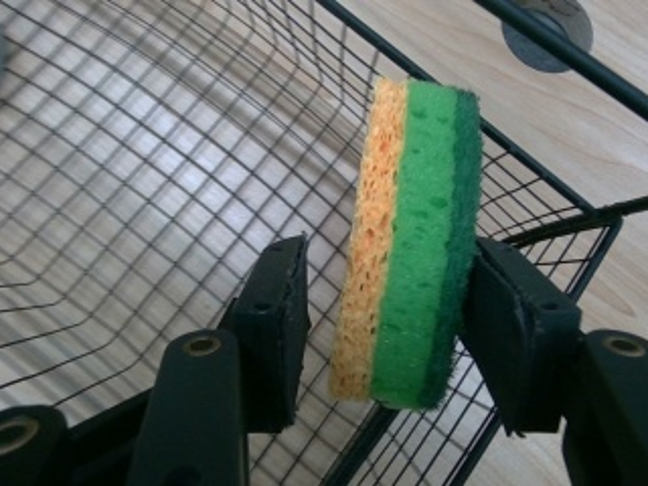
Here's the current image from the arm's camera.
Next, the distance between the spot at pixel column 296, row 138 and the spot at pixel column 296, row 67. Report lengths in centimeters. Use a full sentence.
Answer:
The distance of the spot at pixel column 296, row 138 from the spot at pixel column 296, row 67 is about 3.4 centimeters.
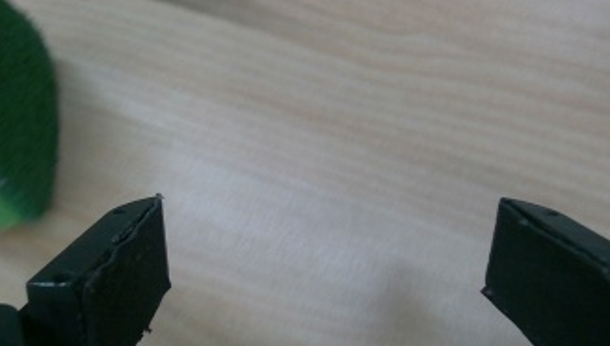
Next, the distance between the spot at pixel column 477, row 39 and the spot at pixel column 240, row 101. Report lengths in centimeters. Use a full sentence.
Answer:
The distance of the spot at pixel column 477, row 39 from the spot at pixel column 240, row 101 is about 10.1 centimeters.
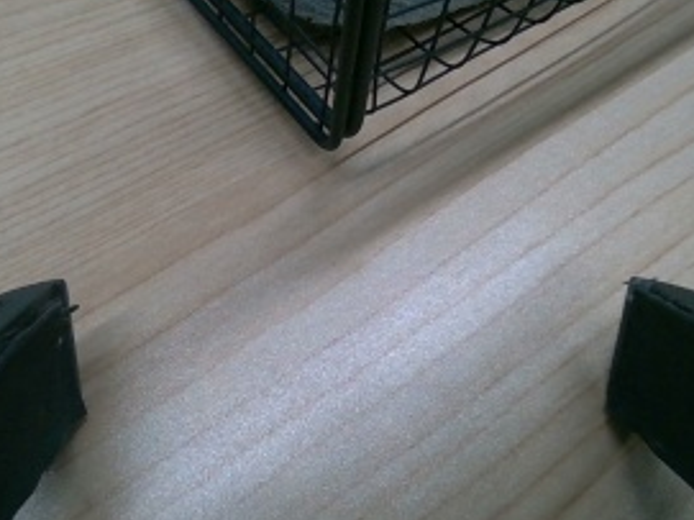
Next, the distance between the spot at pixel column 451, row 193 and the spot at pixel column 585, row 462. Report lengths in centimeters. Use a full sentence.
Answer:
The distance of the spot at pixel column 451, row 193 from the spot at pixel column 585, row 462 is about 5.6 centimeters.
